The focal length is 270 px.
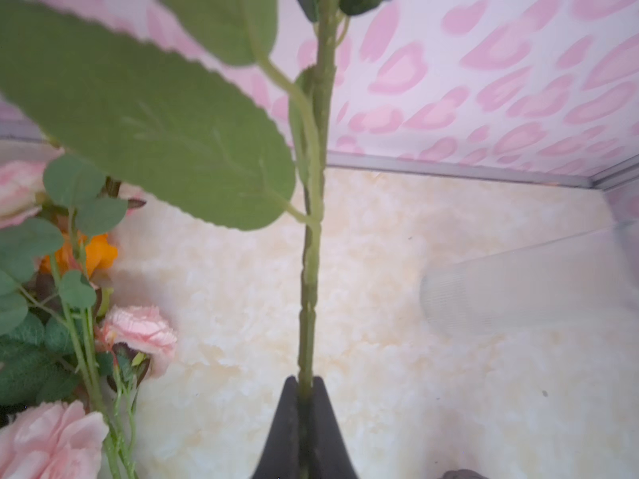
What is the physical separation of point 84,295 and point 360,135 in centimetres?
36.2

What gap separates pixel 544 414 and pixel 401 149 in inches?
15.45

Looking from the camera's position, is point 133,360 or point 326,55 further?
point 133,360

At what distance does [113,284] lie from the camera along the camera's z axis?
264mm

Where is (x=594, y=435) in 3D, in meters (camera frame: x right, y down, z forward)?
(0.370, 0.247, 0.389)

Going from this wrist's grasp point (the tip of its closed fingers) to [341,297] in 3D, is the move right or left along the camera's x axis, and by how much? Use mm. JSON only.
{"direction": "right", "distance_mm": 33}

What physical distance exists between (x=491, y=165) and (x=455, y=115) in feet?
0.61

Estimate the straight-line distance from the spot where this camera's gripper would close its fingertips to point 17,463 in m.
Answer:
0.18

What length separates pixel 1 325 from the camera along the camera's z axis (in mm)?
180

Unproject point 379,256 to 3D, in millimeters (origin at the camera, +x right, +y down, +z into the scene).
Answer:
(79, 22, 370)

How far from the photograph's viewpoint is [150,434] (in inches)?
9.44

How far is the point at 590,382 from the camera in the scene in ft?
1.36

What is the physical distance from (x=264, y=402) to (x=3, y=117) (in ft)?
1.39

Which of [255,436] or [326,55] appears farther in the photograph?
[255,436]

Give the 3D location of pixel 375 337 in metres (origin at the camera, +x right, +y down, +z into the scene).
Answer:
(0.067, 0.112, 0.335)

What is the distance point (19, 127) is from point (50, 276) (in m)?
0.21

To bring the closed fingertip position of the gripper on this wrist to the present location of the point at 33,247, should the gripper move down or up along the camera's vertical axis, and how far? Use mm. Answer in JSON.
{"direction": "up", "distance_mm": 45}

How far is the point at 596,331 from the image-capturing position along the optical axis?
44.9cm

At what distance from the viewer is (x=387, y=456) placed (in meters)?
0.30

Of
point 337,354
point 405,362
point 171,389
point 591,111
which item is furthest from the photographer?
point 591,111

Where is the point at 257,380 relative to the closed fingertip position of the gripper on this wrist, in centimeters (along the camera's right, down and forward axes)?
(-5.9, 8.9, 18.7)

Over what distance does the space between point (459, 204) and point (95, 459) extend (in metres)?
0.50

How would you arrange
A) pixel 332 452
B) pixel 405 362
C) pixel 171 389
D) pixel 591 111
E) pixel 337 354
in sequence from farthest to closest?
pixel 591 111
pixel 405 362
pixel 337 354
pixel 171 389
pixel 332 452

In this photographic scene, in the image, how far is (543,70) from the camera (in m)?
0.33

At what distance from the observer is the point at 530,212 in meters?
0.49

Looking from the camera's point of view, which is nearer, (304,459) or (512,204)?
(304,459)

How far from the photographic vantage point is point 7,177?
0.591ft
